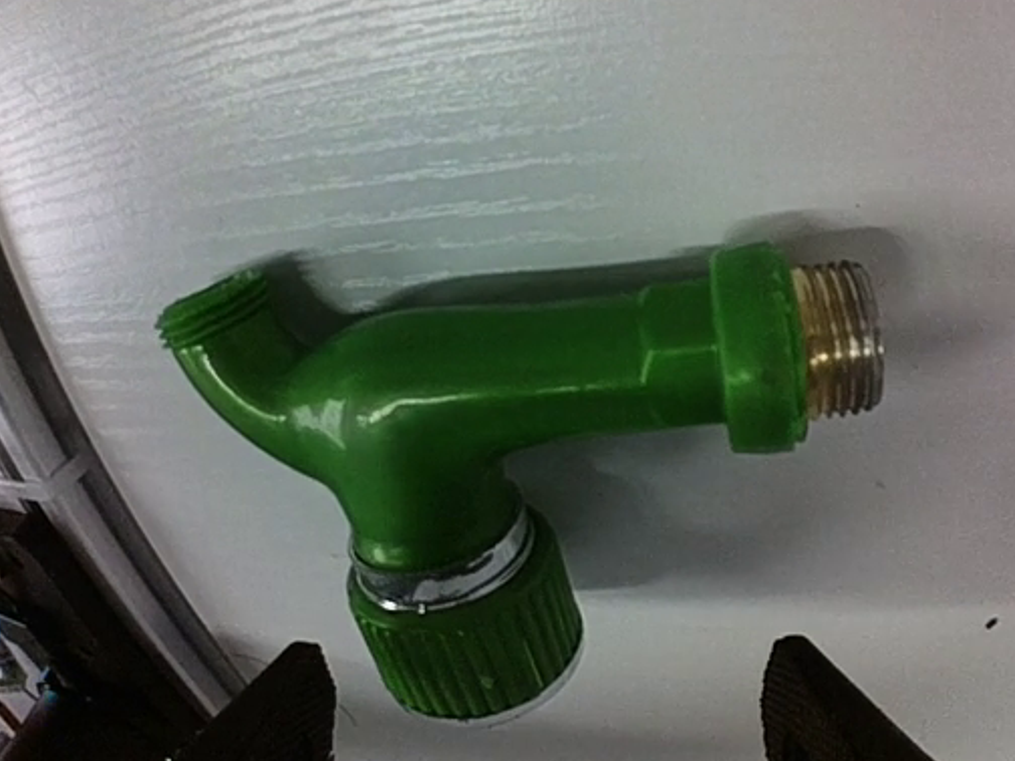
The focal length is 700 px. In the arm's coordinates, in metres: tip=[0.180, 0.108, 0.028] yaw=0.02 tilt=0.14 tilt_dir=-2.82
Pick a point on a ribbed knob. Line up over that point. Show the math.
Ribbed knob: at (468, 623)
Where the gripper would land: (573, 611)
Gap right in the image ≈ -0.014 m
Gap up in the image ≈ 0.005 m
Image right, in the arm's axes = (cos(yaw), sin(yaw)) = (cos(0.02), sin(0.02)) = (1.000, 0.020)
Image up, in the arm's axes = (-sin(yaw), cos(yaw)) = (-0.020, 1.000)
Move = gap right · image right + gap up · image up = -0.014 · (1.000, 0.020) + 0.005 · (-0.020, 1.000) = (-0.014, 0.005) m
Goal = tip + move = (0.180, 0.108) + (-0.014, 0.005) = (0.166, 0.113) m
Length of the move = √((-0.014)² + 0.005²) = 0.015 m
Lined up before the move (within 0.02 m)? 0.015 < 0.02, so yes
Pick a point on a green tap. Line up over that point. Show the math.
Green tap: at (504, 389)
Where the gripper would land: (573, 611)
Gap right in the image ≈ -0.009 m
Gap up in the image ≈ 0.042 m
Image right, in the arm's axes = (cos(yaw), sin(yaw)) = (cos(0.02), sin(0.02)) = (1.000, 0.020)
Image up, in the arm's axes = (-sin(yaw), cos(yaw)) = (-0.020, 1.000)
Move = gap right · image right + gap up · image up = -0.009 · (1.000, 0.020) + 0.042 · (-0.020, 1.000) = (-0.010, 0.042) m
Goal = tip + move = (0.180, 0.108) + (-0.010, 0.042) = (0.170, 0.150) m
Length of the move = √((-0.010)² + 0.042²) = 0.043 m
Lined up before the move (within 0.02 m)? 0.043 ≥ 0.02, so no
